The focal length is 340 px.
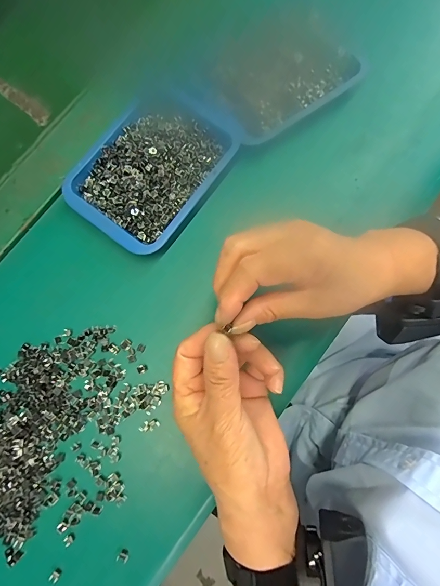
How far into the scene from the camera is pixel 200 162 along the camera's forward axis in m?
0.332

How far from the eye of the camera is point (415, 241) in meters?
0.248

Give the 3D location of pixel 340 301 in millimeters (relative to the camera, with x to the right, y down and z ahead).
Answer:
(78, 6, 220)

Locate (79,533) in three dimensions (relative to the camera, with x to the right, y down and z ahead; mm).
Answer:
(-120, 205, 290)

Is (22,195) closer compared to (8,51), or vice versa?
(22,195)

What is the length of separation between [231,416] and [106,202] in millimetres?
231

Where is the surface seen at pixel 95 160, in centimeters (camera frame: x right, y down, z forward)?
(-12.2, -13.0, 33.3)

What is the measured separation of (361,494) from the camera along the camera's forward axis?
0.786ft

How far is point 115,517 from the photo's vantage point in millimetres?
291

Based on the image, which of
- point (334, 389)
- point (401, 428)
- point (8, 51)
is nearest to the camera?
point (401, 428)

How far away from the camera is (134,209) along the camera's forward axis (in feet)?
1.051

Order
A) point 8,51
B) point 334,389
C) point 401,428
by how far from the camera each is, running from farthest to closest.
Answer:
1. point 8,51
2. point 334,389
3. point 401,428

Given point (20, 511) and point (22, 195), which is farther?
point (22, 195)

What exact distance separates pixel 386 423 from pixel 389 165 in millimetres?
245

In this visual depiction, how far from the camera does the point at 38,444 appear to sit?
298mm

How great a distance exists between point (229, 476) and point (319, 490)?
5.34 inches

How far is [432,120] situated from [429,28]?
14.3 centimetres

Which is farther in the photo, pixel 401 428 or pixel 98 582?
pixel 98 582

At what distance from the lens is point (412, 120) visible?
346mm

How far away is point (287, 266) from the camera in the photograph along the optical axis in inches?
7.75

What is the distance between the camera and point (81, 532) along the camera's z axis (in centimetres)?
29.0

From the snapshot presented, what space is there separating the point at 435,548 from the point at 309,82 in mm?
369

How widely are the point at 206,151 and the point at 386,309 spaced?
221 mm
